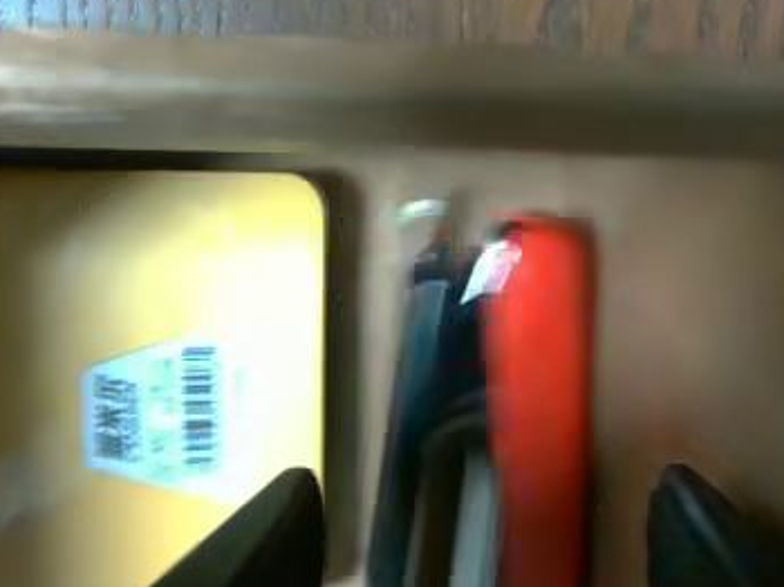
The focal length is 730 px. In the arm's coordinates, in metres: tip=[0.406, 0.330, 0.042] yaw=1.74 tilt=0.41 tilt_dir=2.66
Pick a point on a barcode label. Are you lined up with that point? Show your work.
Barcode label: at (160, 413)
Spot straight below the gripper: (427, 432)
Gap right in the image: about -0.044 m
Gap up in the image: about 0.006 m
Image right, in the arm's axes = (cos(yaw), sin(yaw)) = (cos(1.74), sin(1.74)) = (-0.168, 0.986)
Image up, in the arm's axes = (-sin(yaw), cos(yaw)) = (-0.986, -0.168)
Move = gap right * image right + gap up * image up = -0.044 * (-0.168, 0.986) + 0.006 * (-0.986, -0.168) = (0.001, -0.044) m
Goal = tip + move = (0.406, 0.330) + (0.001, -0.044) = (0.407, 0.286) m
Distance to move = sqrt(0.001^2 + (-0.044)^2) = 0.044 m
Lined up (within 0.02 m)? 0.044 >= 0.02, so no
